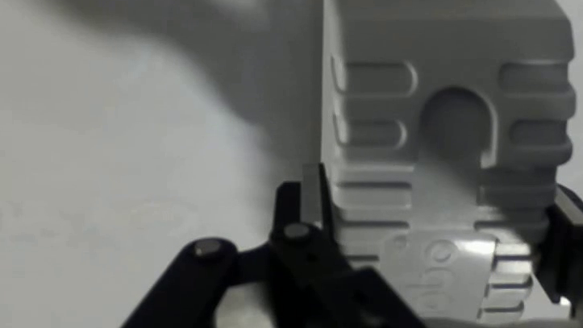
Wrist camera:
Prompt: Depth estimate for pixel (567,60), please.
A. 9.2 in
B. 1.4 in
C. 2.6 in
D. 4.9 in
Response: D

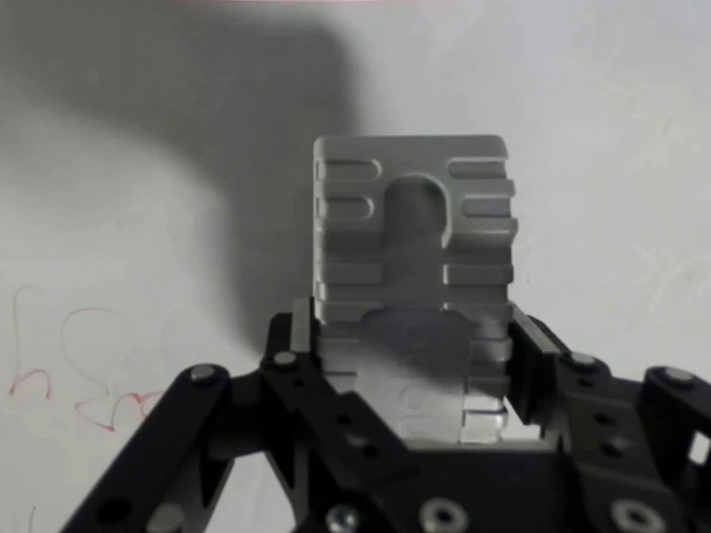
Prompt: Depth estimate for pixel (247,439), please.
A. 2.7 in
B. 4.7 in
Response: B

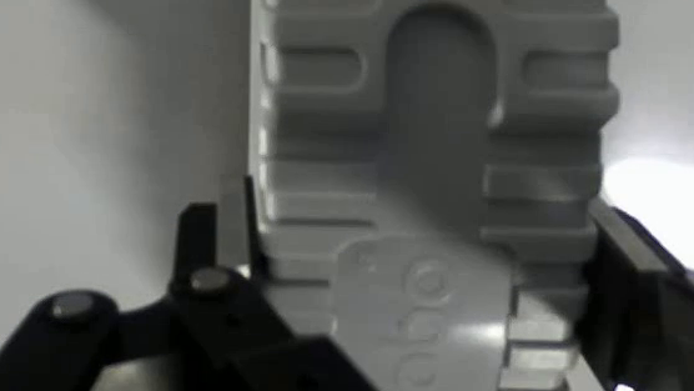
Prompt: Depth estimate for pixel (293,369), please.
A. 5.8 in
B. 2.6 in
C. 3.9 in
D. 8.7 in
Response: C

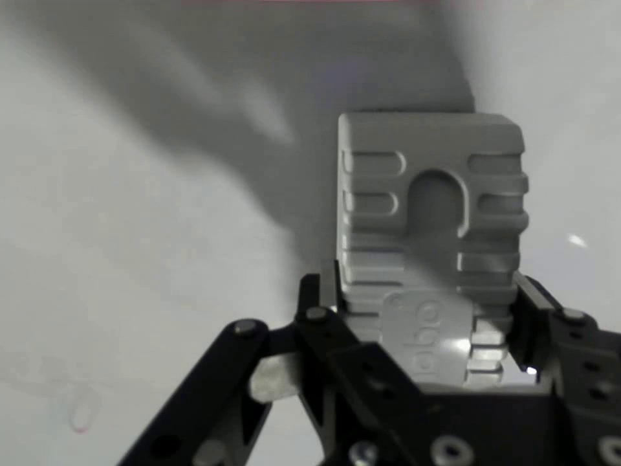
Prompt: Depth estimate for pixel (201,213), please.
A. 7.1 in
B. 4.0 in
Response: A

